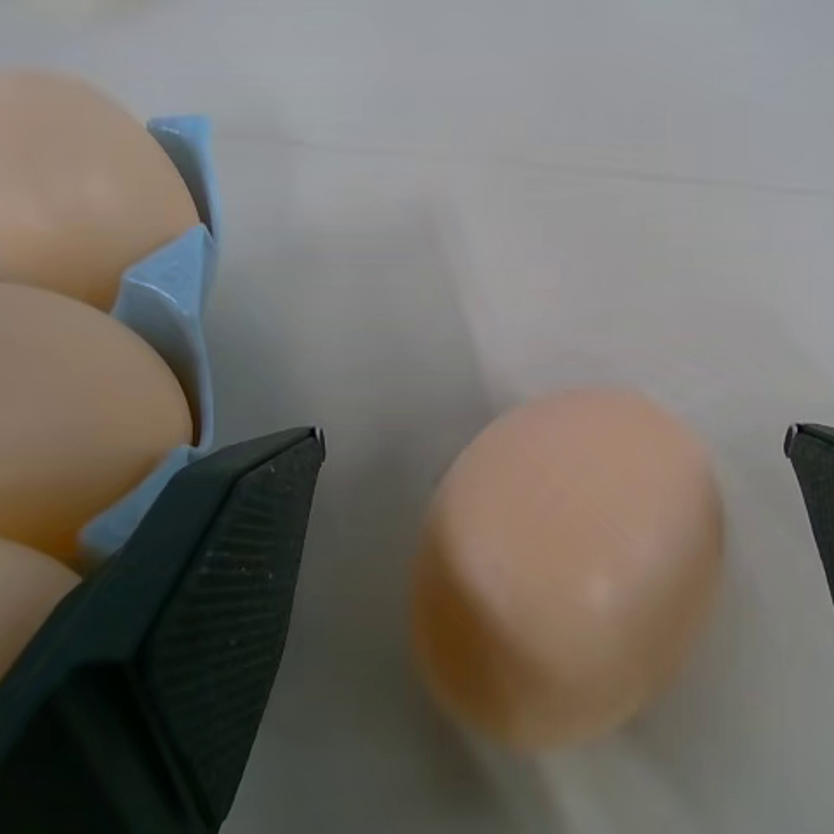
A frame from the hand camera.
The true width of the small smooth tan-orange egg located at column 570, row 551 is 40 millimeters.
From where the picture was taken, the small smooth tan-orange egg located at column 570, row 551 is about 80 millimeters away.
